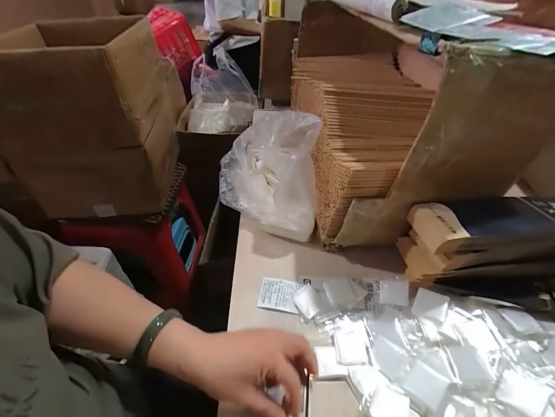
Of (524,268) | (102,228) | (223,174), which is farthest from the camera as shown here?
(102,228)

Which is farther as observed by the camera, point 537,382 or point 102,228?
point 102,228

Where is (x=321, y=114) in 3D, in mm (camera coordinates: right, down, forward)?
(79, -166, 506)

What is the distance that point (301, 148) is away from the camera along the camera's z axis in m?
0.443

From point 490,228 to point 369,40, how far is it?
57.2cm

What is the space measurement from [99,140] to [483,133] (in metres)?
0.698

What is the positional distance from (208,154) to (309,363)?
31.97 inches

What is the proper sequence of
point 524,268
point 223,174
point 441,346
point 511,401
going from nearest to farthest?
point 511,401 → point 441,346 → point 524,268 → point 223,174

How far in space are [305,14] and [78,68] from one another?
0.468 metres

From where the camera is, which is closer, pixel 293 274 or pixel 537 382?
pixel 537 382

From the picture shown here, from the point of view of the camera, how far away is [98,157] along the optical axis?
64.8 centimetres

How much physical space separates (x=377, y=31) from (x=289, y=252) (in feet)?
1.916

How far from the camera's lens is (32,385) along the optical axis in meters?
0.193

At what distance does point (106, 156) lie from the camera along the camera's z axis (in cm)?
64.7

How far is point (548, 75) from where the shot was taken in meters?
0.297

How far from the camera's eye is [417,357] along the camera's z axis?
35.3 cm

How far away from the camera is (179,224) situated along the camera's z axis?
1020 mm

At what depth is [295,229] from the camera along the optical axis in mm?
496

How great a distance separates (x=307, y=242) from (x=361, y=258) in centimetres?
10.0

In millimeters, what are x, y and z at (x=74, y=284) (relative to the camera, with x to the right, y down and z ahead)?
(-222, 83, 311)

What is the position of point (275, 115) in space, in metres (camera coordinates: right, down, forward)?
(-0.004, -0.167, 0.512)

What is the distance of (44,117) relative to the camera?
23.51 inches

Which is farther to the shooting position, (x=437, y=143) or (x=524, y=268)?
(x=524, y=268)
